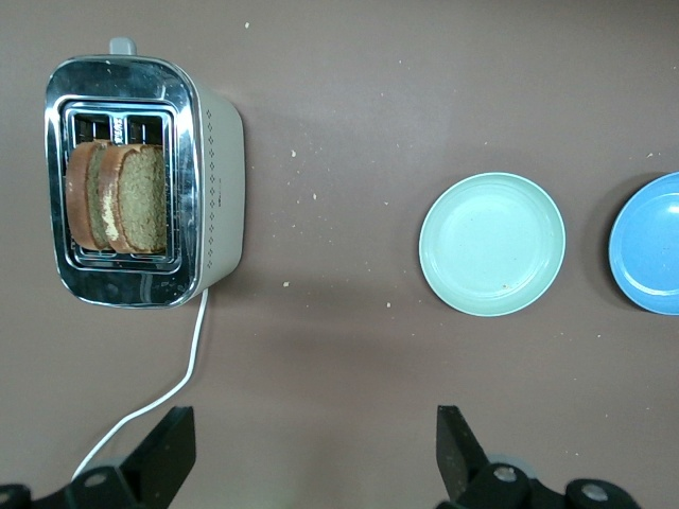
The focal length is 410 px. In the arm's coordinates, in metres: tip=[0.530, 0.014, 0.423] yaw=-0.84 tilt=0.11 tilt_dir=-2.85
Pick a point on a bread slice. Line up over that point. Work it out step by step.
Bread slice: at (133, 169)
Where the gripper would land: (349, 246)
Gap right in the image ≈ -0.191 m
Gap up in the image ≈ 0.106 m
Image right, in the arm's axes = (cos(yaw), sin(yaw)) = (cos(-0.84), sin(-0.84)) = (0.667, -0.745)
Image up, in the arm's axes = (-sin(yaw), cos(yaw)) = (0.745, 0.667)
Move = gap right × image right + gap up × image up = -0.191 × (0.667, -0.745) + 0.106 × (0.745, 0.667) = (-0.048, 0.213) m
New position = tip + move = (0.530, 0.014) + (-0.048, 0.213) = (0.482, 0.227) m
Length of the move = √((-0.048)² + 0.213²) = 0.218 m
Lined up before moving (within 0.02 m)? 0.218 ≥ 0.02, so no
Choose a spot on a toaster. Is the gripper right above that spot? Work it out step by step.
Toaster: at (123, 98)
Where the gripper would land: (349, 246)
Gap right in the image ≈ -0.204 m
Gap up in the image ≈ 0.172 m
Image right, in the arm's axes = (cos(yaw), sin(yaw)) = (cos(-0.84), sin(-0.84)) = (0.667, -0.745)
Image up, in the arm's axes = (-sin(yaw), cos(yaw)) = (0.745, 0.667)
Move = gap right × image right + gap up × image up = -0.204 × (0.667, -0.745) + 0.172 × (0.745, 0.667) = (-0.008, 0.267) m
New position = tip + move = (0.530, 0.014) + (-0.008, 0.267) = (0.522, 0.281) m
Length of the move = √((-0.008)² + 0.267²) = 0.267 m
Lined up (within 0.02 m)? 0.267 ≥ 0.02, so no
